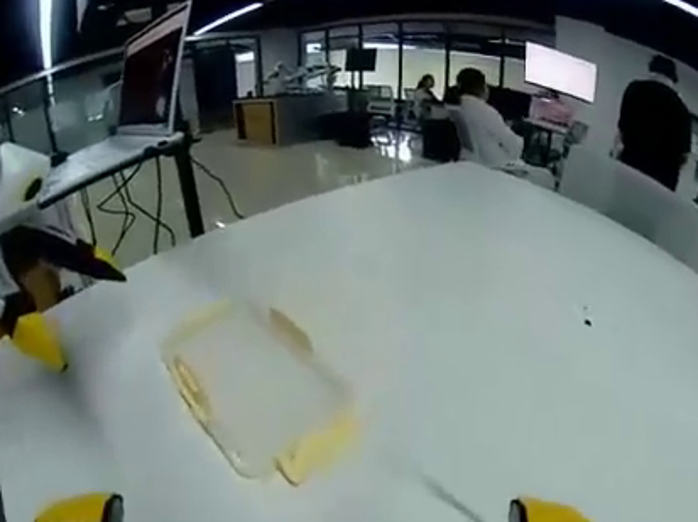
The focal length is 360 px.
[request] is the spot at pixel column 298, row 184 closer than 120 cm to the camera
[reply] Nope.
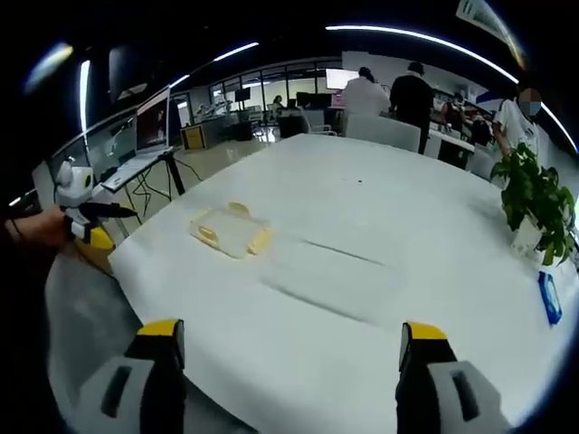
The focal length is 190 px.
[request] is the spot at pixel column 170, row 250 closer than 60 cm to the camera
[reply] Yep.
